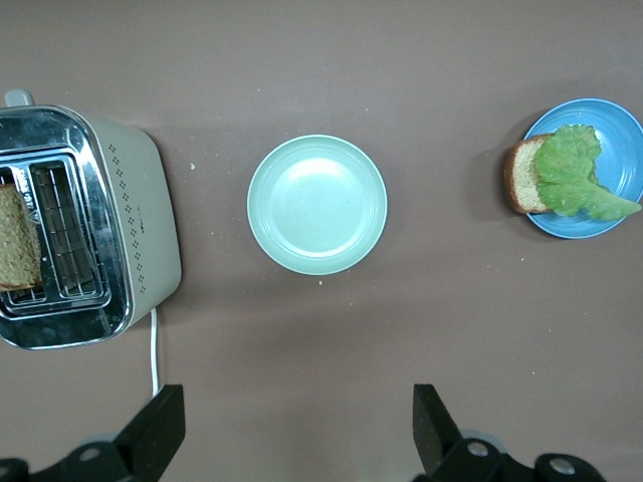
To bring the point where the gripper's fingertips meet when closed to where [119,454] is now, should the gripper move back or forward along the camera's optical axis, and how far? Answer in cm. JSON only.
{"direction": "back", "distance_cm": 5.8}

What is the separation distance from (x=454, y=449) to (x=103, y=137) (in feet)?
1.42

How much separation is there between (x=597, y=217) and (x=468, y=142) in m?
0.21

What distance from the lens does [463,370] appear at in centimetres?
62.6

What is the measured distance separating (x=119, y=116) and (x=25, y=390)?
1.490ft

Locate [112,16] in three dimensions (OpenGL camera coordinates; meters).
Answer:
(-0.290, 0.312, -0.526)

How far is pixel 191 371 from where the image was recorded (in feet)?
2.02

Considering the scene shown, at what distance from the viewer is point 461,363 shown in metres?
0.62

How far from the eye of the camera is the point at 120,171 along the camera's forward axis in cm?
41.8

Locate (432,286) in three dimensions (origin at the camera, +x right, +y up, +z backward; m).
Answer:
(0.167, -0.064, -0.602)

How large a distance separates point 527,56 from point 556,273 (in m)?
0.33

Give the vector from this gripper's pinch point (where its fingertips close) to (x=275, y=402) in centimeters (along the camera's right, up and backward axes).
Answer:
(-6.9, -19.2, -46.3)

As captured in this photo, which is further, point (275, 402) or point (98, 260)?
point (275, 402)

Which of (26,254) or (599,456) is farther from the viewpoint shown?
(599,456)

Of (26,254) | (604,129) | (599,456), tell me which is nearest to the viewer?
(26,254)

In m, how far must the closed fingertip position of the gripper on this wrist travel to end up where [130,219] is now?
0.34

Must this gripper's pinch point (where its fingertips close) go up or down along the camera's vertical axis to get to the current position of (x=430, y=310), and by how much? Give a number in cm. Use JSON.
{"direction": "down", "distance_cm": 4.0}

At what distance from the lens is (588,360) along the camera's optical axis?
62.9 centimetres

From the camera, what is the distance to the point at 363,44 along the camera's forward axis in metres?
0.54

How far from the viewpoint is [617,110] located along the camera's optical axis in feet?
1.81

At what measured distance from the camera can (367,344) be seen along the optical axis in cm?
61.5

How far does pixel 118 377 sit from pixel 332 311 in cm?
35.5

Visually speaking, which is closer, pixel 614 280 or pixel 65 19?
pixel 65 19

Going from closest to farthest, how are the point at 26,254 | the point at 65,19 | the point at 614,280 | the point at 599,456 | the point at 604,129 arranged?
the point at 26,254 < the point at 65,19 < the point at 604,129 < the point at 614,280 < the point at 599,456

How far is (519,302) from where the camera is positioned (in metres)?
0.61

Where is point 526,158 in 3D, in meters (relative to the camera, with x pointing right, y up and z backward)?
(0.277, 0.120, -0.530)

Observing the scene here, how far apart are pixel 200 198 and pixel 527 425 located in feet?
2.12
